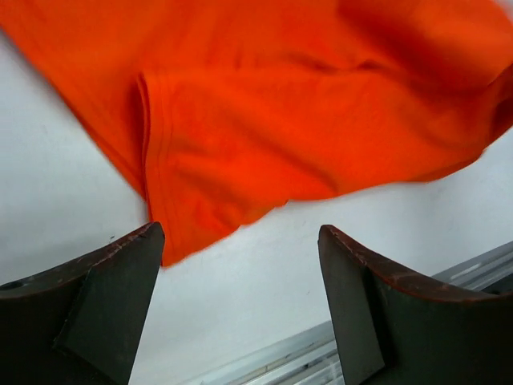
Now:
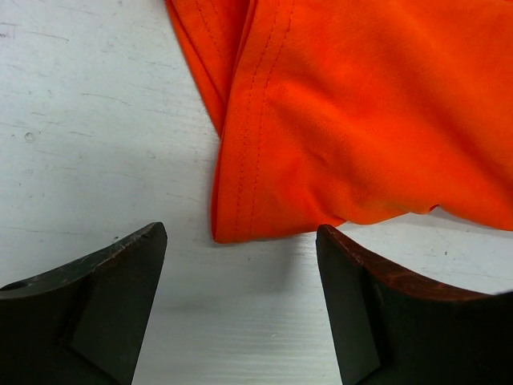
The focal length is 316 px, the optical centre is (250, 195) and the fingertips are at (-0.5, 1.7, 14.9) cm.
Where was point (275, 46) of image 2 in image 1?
[167, 139]
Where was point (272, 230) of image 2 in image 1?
[196, 248]
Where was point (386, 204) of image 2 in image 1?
[261, 208]
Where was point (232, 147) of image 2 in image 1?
[156, 204]
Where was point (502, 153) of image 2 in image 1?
[316, 158]
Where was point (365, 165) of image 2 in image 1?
[242, 190]
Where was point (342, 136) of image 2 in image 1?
[223, 177]
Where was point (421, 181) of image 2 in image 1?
[275, 189]
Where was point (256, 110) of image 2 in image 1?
[165, 177]
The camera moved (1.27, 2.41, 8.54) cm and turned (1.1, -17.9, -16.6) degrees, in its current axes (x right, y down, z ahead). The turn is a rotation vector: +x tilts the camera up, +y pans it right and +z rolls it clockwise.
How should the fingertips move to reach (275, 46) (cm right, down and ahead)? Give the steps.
Match in image 1: (167, 139)
Lens distortion: small
Without the rotation = (167, 139) rotated by (-1.1, 17.9, 16.6) degrees = (284, 140)
Shift in y = 140 - 46 = 94 px
Pixels from centre = 140 - 195 = -55 px
Depth = (focal length * move down - pixels from centre * move ahead) / shift = (316 * 2.41 - (-55) * 8.54) / 94 = (761.56 - (-469.7)) / 94 = 1231.26 / 94 = 13.1 cm
Right of the camera = (x - centre x) * depth / focal length = (275 - 250) * 13.1 / 316 = 1.0 cm
Down from the camera = (y - centre y) * depth / focal length = (46 - 195) * 13.1 / 316 = -6.2 cm
From the fingertips = (right, down, depth) - fingertips = (1.0, -6.2, 13.1) - (-0.5, 1.7, 14.9) = (1.5, -7.9, -1.8) cm
Between the fingers? no
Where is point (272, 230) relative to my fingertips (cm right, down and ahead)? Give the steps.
Match in image 1: (196, 248)
Lens distortion: small
Without the rotation = (196, 248) rotated by (-1.1, 17.9, 16.6) degrees = (280, 250)
Shift in y = 250 - 230 = 20 px
Pixels from centre = 250 - 195 = 55 px
Depth = (focal length * move down - pixels from centre * move ahead) / shift = (316 * 2.41 - 55 * 8.54) / 20 = (761.56 - 469.7) / 20 = 291.86 / 20 = 14.6 cm
Right of the camera = (x - centre x) * depth / focal length = (272 - 250) * 14.6 / 316 = 1.0 cm
Down from the camera = (y - centre y) * depth / focal length = (230 - 195) * 14.6 / 316 = 1.6 cm
From the fingertips = (right, down, depth) - fingertips = (1.0, 1.6, 14.6) - (-0.5, 1.7, 14.9) = (1.5, -0.1, -0.3) cm
Between the fingers? yes
